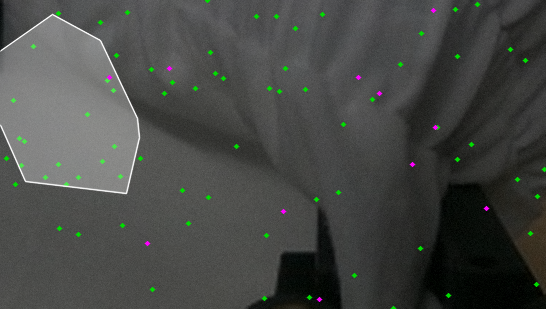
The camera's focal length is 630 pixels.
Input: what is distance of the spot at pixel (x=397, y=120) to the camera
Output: 3.2 in
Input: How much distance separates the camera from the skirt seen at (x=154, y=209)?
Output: 5.0 in
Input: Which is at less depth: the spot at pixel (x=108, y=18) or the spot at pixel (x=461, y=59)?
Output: the spot at pixel (x=461, y=59)
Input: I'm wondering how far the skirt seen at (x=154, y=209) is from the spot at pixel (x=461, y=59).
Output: 2.7 in
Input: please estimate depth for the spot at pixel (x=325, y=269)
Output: 3.1 in
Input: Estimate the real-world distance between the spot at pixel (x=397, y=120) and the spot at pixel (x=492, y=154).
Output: 0.9 in
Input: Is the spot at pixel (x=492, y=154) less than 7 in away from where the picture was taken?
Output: yes
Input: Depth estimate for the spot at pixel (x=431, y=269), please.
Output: 3.3 in
